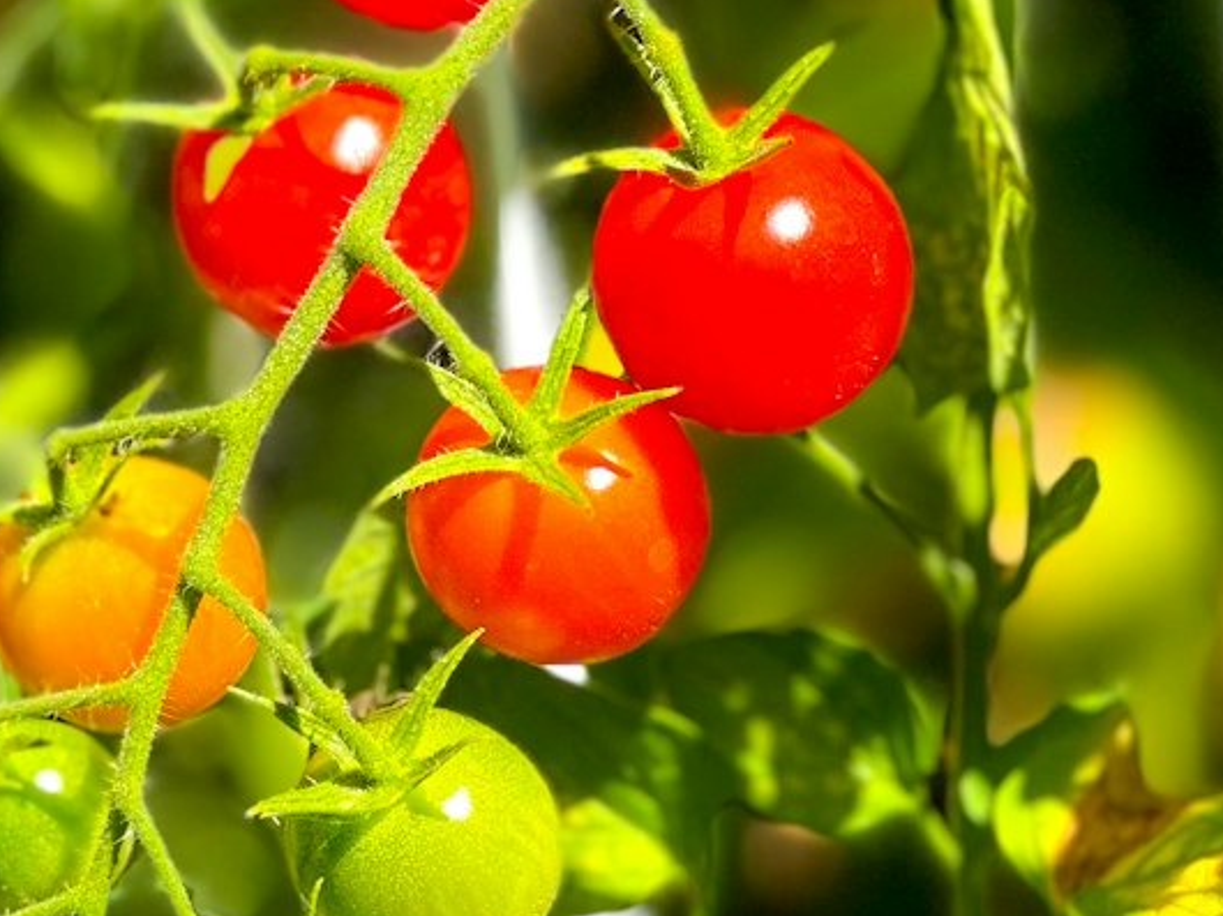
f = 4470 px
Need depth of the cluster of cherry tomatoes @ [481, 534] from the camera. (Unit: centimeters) ~37.2cm
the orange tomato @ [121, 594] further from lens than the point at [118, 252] no
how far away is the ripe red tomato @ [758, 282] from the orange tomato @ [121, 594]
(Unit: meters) ~0.060m
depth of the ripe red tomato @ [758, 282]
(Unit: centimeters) ~36.5cm
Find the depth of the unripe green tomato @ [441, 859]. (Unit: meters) ~0.355m
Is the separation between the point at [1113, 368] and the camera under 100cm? yes
